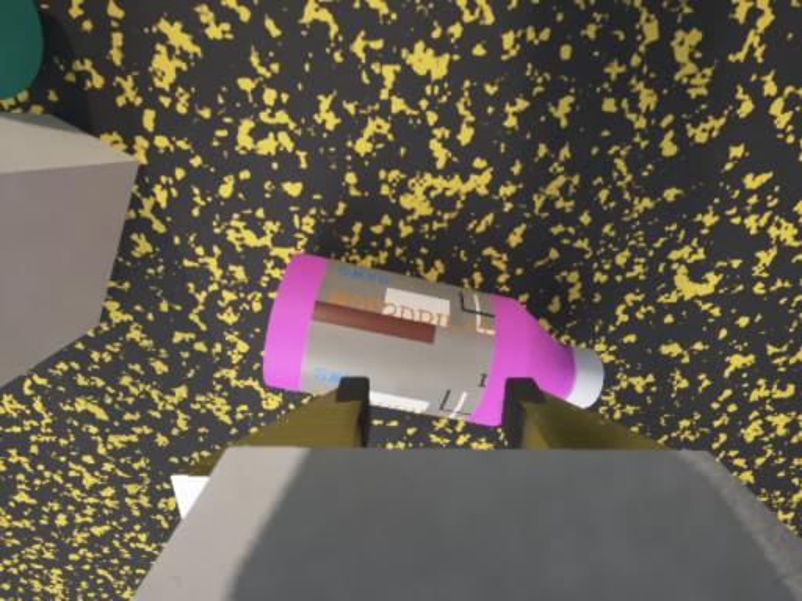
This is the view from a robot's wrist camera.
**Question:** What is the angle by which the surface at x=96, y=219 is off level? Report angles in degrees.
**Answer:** 90 degrees

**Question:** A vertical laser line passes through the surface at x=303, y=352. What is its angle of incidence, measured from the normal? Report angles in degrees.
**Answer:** 6 degrees

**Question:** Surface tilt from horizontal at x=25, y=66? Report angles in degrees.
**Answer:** 90 degrees

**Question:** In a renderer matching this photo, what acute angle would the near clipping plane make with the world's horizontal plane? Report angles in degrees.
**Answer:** 24 degrees

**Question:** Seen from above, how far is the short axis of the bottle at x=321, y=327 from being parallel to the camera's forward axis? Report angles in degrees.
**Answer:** 13 degrees

